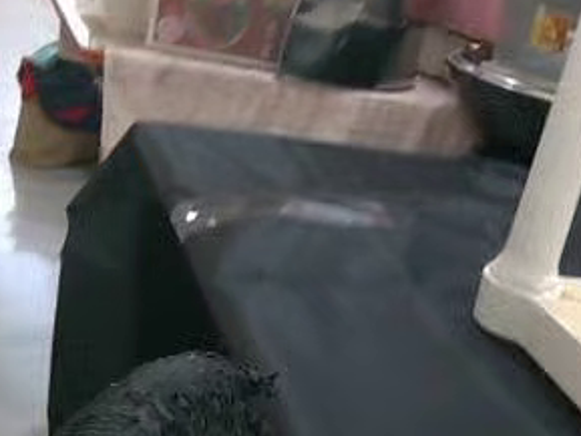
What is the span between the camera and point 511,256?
537 millimetres

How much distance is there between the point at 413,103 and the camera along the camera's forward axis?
1266mm

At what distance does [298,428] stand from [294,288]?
159 millimetres

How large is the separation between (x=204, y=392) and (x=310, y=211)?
0.596 meters

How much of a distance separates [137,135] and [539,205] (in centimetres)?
44.4

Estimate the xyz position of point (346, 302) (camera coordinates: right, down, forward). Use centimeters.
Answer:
(3.9, 5.7, 54.9)

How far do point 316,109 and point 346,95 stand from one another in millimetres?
51

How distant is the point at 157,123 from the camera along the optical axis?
2.797 feet

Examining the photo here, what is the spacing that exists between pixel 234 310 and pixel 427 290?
5.83 inches

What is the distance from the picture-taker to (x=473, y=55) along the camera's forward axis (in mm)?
1174

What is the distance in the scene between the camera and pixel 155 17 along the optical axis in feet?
3.775

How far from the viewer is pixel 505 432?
0.430 meters

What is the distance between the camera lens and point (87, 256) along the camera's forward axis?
2.936ft

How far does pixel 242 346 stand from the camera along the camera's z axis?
0.492 m

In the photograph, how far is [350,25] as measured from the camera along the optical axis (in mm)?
1221

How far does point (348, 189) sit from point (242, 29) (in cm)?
49.6

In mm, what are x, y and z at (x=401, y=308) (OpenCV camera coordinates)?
(76, 62, 553)

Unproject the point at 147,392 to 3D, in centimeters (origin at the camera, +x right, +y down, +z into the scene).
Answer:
(-1.4, 1.8, 8.4)
